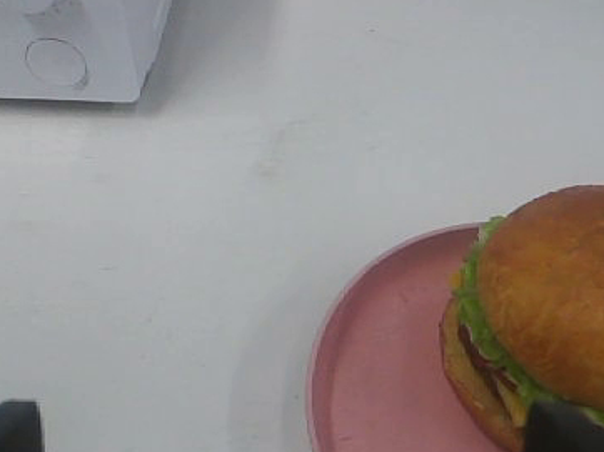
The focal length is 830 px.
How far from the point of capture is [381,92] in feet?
1.813

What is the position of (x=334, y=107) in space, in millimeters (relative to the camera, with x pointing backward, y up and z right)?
(-542, 77, 21)

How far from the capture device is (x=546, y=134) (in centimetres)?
52.6

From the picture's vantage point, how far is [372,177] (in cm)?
49.8

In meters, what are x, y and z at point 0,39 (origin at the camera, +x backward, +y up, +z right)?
(-0.487, 0.109, -0.176)

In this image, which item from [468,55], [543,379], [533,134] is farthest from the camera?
[468,55]

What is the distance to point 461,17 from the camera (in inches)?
24.11

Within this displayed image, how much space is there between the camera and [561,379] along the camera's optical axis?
315mm

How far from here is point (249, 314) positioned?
0.428 metres

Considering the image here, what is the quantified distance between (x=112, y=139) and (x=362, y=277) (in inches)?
8.02

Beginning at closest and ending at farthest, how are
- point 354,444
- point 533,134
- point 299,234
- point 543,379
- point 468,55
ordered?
point 543,379
point 354,444
point 299,234
point 533,134
point 468,55

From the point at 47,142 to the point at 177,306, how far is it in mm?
157

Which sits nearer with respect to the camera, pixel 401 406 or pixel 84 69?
pixel 401 406

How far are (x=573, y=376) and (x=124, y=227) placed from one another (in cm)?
26.1

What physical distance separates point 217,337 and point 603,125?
28.4 centimetres

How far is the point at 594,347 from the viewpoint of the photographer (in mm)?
307

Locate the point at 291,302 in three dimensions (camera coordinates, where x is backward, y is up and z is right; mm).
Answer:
(-433, -40, -6)

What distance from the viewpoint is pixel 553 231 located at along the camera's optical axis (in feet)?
1.085

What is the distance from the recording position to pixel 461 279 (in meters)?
0.366

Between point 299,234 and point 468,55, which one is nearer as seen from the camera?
point 299,234

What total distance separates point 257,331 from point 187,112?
0.180 meters

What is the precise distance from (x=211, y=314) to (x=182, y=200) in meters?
0.085

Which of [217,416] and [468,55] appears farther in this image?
[468,55]
